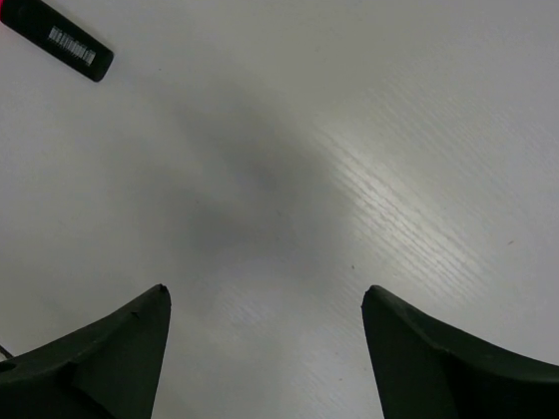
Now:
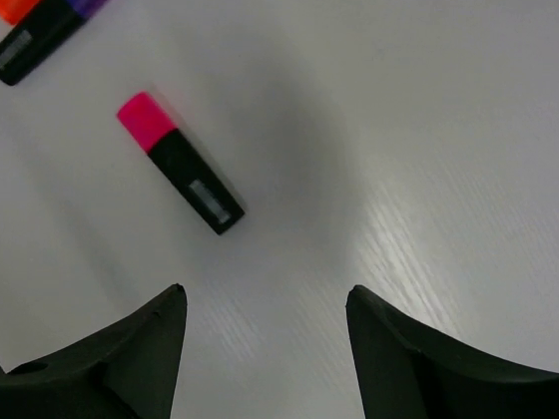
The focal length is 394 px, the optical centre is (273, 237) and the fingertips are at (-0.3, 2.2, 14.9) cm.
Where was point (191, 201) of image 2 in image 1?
[55, 53]
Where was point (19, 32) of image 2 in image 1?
out of view
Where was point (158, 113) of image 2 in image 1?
out of view
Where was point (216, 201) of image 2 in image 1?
[77, 43]
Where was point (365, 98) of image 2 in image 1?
out of view
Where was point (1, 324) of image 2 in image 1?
out of view
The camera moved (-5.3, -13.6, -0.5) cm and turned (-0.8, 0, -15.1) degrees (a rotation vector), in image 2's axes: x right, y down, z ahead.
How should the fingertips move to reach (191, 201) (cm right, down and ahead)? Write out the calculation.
In image 1: (55, 53)
Lens distortion: small
With the camera's turn undone = (55, 53) rotated by (0.8, 0, 15.1) degrees = (110, -5)
Shift in y = -5 − 201 = -206 px
Pixels from centre = -5 − 237 = -242 px
Depth = (focal length × move down − pixels from centre × move ahead) ÷ shift = (394 × (-13.6) − (-242) × (-0.5)) ÷ (-206) = (-5358.4 − 121) ÷ (-206) = -5479.4 ÷ (-206) = 26.6 cm
Right of the camera = (x − centre x) × depth ÷ focal length = (191 − 273) × 26.6 ÷ 394 = -5.5 cm
Down from the camera = (y − centre y) × depth ÷ focal length = (201 − 237) × 26.6 ÷ 394 = -2.4 cm
From the fingertips = (right, down, depth) − fingertips = (-5.5, -2.4, 26.6) − (-0.3, 2.2, 14.9) = (-5.2, -4.6, 11.7) cm
Would the fingertips close on that exact spot? no
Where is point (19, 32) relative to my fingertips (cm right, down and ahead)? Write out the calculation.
In image 1: out of view, so can't triangulate
Depth ≈ 25.5 cm
Right of the camera ≈ -16.7 cm
Down from the camera ≈ -13.5 cm
From the fingertips = (right, down, depth) − fingertips = (-16.7, -13.5, 25.5) − (-0.3, 2.2, 14.9) = (-16.4, -15.7, 10.6) cm
Would the fingertips close on that exact spot? no
